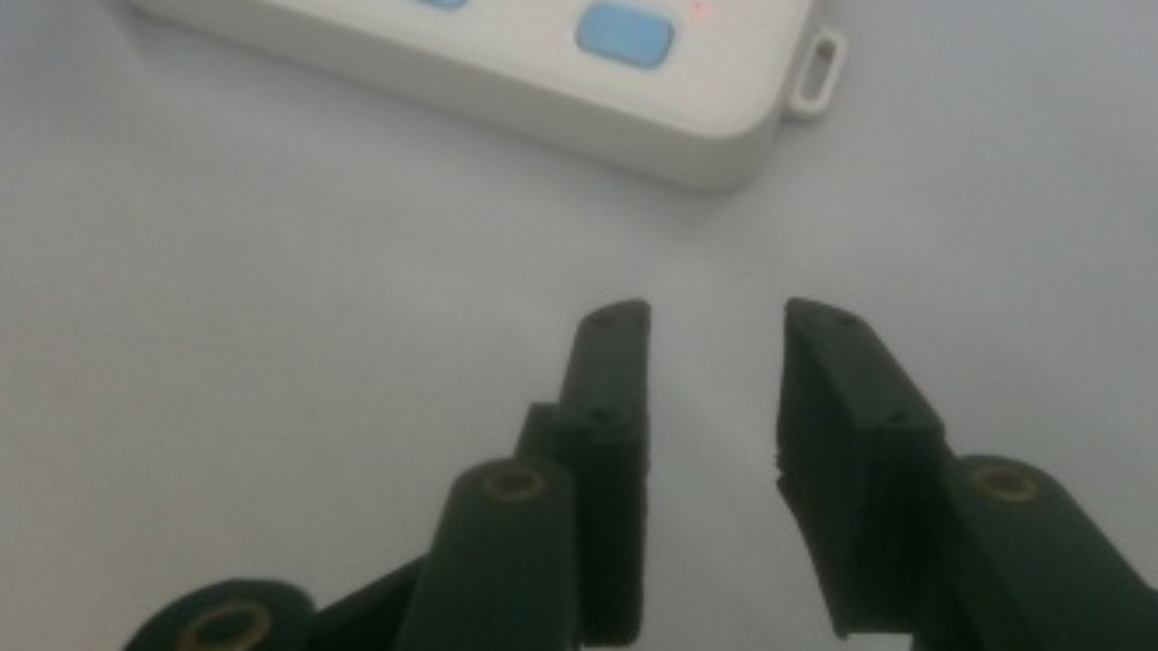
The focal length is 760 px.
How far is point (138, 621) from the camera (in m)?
0.16
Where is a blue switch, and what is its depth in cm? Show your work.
Location: (627, 36)
Opposite edges: (583, 21), (671, 47)
Apparent span = √((671 − 583)² + (47 − 21)²) = 92 px
Actual span ≈ 1.8 cm
Depth = focal length × actual span / apparent span = 760 × 1.8 / 92 = 14.9 cm
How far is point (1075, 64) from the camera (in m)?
0.18
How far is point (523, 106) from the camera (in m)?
0.16
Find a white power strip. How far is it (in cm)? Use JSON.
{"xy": [585, 19], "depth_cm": 15.0}
